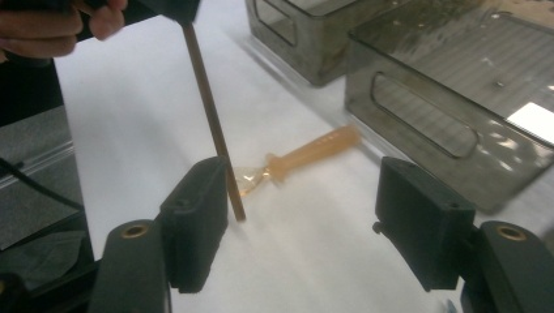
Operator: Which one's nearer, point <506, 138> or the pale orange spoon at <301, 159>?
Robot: point <506, 138>
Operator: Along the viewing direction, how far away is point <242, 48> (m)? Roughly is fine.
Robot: 0.35 metres
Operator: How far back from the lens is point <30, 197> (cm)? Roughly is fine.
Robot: 108 centimetres
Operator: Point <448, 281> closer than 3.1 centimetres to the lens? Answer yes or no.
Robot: no
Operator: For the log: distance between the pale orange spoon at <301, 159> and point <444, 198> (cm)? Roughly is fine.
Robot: 16 centimetres
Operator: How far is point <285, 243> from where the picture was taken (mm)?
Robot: 200 millimetres
